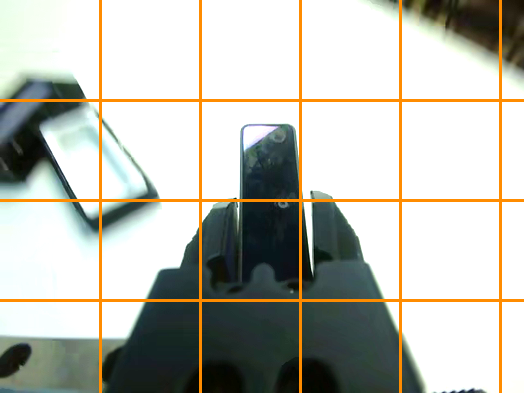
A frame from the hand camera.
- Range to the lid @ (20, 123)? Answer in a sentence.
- Looking through the camera, the lid @ (20, 123) is about 191 millimeters away.
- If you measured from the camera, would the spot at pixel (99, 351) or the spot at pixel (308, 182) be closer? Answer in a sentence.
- Between the spot at pixel (99, 351) and the spot at pixel (308, 182), the one that comes first in depth is the spot at pixel (99, 351).
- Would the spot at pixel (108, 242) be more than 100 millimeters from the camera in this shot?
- Yep.
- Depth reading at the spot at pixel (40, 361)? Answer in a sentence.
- The distance between the lens and the spot at pixel (40, 361) is 130 millimeters.
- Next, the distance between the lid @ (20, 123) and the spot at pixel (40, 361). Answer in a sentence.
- The distance of the lid @ (20, 123) from the spot at pixel (40, 361) is about 183 millimeters.
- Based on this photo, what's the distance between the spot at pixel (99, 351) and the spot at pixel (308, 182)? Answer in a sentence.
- The spot at pixel (99, 351) and the spot at pixel (308, 182) sit about 186 millimeters from each other.
